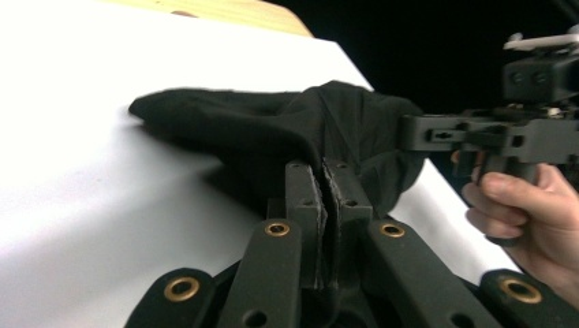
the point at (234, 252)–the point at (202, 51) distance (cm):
16.9
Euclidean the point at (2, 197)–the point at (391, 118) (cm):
21.3
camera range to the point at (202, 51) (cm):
24.2
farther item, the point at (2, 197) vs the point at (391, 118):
point at (391, 118)
